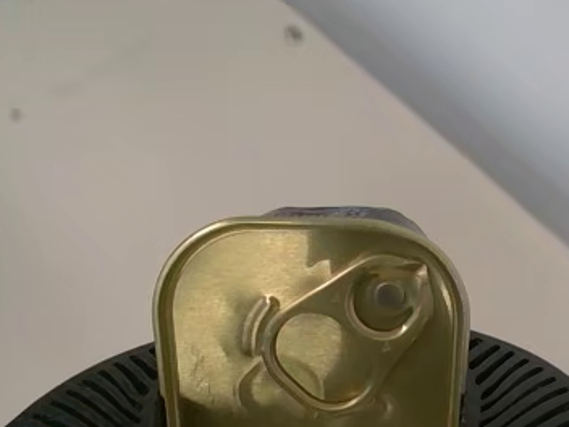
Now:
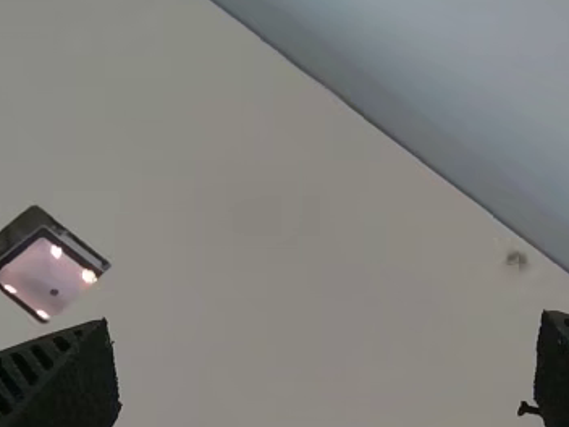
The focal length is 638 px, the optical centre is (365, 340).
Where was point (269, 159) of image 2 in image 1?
[485, 294]
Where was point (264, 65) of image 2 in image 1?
[488, 192]
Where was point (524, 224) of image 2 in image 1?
out of view
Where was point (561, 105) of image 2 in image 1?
out of view
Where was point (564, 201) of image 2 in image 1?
out of view
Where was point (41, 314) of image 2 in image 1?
out of view
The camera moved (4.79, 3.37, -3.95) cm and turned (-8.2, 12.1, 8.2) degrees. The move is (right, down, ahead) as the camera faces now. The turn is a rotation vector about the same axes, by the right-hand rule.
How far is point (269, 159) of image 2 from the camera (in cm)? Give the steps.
Match in image 1: (485, 294)
Lens distortion: small
Without the rotation = (485, 294) rotated by (8.2, -12.1, -8.2) degrees = (336, 195)
Parallax in x = 336 - 269 = 67 px
Pixels from centre = 336 - 365 = -29 px
Depth = (focal length * move right - pixels from centre * move ahead) / parallax = (638 * 4.79 - (-29) * (-3.95)) / 67 = (3056.02 - 114.55) / 67 = 2941.47 / 67 = 43.9 cm
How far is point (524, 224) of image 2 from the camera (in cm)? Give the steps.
Match in image 1: out of view, so can't triangulate
Estimated depth ≈ 48.2 cm
